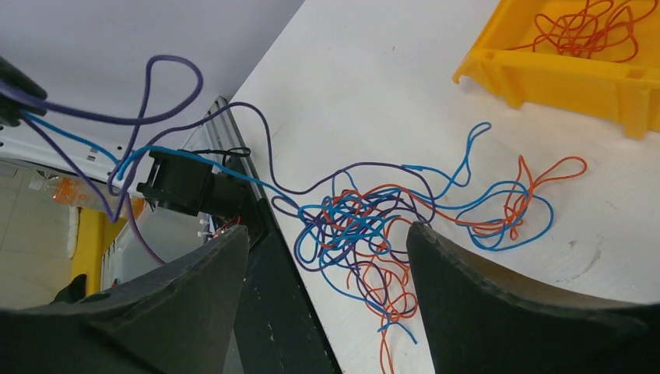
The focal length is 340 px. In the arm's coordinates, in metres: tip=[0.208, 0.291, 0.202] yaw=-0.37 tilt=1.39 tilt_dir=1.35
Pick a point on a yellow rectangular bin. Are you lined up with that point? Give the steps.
Yellow rectangular bin: at (597, 87)
Going straight down, the gripper lands at: (476, 287)
Offset right in the picture ≈ 0.117 m
Offset up in the picture ≈ 0.100 m
Picture right, in the arm's axes = (cos(yaw), sin(yaw)) = (cos(-0.37), sin(-0.37)) = (0.932, -0.362)
Picture up, in the arm's axes = (-sin(yaw), cos(yaw)) = (0.362, 0.932)
Move = offset right × picture right + offset up × picture up = 0.117 × (0.932, -0.362) + 0.100 × (0.362, 0.932) = (0.145, 0.051) m
New position = tip + move = (0.208, 0.291) + (0.145, 0.051) = (0.353, 0.342) m
Distance to move = √(0.145² + 0.051²) = 0.154 m
Lined up (within 0.02 m)? 0.154 ≥ 0.02, so no
